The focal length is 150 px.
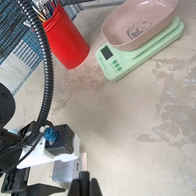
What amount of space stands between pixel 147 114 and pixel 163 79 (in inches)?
2.96

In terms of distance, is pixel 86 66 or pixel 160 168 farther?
pixel 86 66

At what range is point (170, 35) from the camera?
31.8 centimetres

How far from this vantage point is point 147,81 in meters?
0.32

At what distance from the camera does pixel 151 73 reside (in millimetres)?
322

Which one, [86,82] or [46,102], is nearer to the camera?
[46,102]

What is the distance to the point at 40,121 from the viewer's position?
0.510 feet

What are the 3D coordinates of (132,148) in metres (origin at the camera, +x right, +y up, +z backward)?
(0.059, -0.082, -0.259)

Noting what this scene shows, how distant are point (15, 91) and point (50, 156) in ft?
2.00

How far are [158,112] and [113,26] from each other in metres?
0.24

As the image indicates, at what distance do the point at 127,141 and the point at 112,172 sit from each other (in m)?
0.06

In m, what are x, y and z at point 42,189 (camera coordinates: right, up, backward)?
(-0.088, -0.135, -0.219)

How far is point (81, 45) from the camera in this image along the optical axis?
0.47 metres

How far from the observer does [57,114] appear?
1.348ft

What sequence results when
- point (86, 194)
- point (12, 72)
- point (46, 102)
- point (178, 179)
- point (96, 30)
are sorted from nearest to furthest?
point (86, 194) < point (46, 102) < point (178, 179) < point (96, 30) < point (12, 72)

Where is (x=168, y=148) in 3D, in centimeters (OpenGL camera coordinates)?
(10.7, -7.3, -23.2)

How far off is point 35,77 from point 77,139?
48.4 cm

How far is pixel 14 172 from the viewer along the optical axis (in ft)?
0.71

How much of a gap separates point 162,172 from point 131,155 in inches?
2.01

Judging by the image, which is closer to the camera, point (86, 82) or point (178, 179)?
point (178, 179)

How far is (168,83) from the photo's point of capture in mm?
291

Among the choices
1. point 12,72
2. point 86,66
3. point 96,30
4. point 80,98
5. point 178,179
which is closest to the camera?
point 178,179

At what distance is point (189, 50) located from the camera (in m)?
0.31
